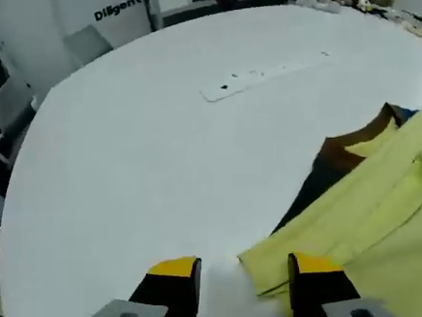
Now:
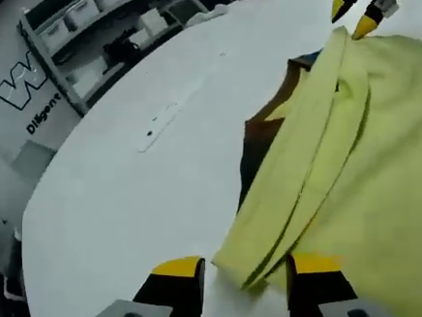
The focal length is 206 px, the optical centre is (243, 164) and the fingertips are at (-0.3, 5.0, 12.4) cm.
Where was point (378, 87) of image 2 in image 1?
out of view
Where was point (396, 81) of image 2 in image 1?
out of view
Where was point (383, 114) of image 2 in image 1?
out of view
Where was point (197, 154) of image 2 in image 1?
[266, 140]
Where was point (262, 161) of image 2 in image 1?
[327, 188]
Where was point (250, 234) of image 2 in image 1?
[279, 255]
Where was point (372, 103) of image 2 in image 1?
out of view
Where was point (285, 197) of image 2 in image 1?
[323, 239]
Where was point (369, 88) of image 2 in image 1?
out of view
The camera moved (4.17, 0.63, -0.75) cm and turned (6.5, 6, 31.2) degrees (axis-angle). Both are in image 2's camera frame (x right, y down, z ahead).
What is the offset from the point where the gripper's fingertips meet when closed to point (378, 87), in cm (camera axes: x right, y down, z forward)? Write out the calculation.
In image 1: out of view, so can't triangulate
Estimated depth ≈ 17.0 cm
Right of the camera ≈ 14.2 cm
Down from the camera ≈ -8.1 cm
Offset = (right, down, depth) - fingertips = (14.2, -8.1, 17.0) - (-0.3, 5.0, 12.4) = (14.5, -13.1, 4.6) cm
If I closed now, would that point be between the fingertips? no
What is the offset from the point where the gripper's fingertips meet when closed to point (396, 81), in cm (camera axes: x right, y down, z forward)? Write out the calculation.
In image 1: out of view, so can't triangulate
Estimated depth ≈ 16.5 cm
Right of the camera ≈ 16.7 cm
Down from the camera ≈ -9.1 cm
Offset = (right, down, depth) - fingertips = (16.7, -9.1, 16.5) - (-0.3, 5.0, 12.4) = (17.0, -14.1, 4.1) cm
If I closed now, would that point be between the fingertips? no
